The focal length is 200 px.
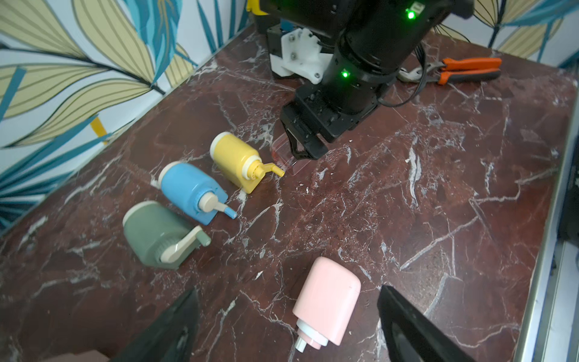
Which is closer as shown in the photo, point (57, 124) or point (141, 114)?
point (57, 124)

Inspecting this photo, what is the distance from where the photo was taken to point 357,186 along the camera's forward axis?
1.114 ft

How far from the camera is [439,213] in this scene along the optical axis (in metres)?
0.311

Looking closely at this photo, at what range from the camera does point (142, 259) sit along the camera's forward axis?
242 millimetres

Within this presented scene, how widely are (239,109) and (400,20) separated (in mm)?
352

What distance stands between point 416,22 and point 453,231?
0.284m

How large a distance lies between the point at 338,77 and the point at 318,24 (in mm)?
54

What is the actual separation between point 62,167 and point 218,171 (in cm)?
32.9

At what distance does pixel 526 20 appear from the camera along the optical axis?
0.436 m

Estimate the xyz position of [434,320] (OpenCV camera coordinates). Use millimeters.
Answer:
(183, 167, 256)

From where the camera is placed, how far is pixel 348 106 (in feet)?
0.682

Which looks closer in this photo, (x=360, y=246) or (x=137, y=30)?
(x=360, y=246)

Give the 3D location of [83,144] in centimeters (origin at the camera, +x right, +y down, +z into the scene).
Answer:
(-42.6, -6.9, 41.8)

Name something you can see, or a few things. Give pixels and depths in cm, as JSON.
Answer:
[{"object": "tray", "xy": [282, 153], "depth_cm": 37.9}, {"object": "pink sharpener", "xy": [327, 300], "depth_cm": 20.7}]

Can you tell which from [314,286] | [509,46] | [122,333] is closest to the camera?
[314,286]

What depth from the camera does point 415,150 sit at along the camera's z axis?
1.181 ft

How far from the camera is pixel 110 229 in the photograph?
0.343 metres

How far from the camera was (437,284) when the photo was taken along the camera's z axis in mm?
272
